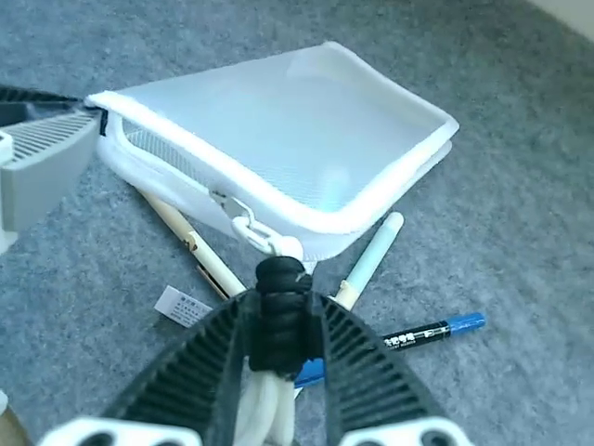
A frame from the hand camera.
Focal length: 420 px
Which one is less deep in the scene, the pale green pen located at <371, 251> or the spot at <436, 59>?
pale green pen located at <371, 251>
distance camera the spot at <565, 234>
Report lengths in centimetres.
29
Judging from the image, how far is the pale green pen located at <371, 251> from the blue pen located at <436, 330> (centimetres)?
6
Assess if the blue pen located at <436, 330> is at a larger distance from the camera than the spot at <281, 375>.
yes
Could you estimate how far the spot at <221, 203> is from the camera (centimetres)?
16
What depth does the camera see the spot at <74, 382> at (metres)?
0.23
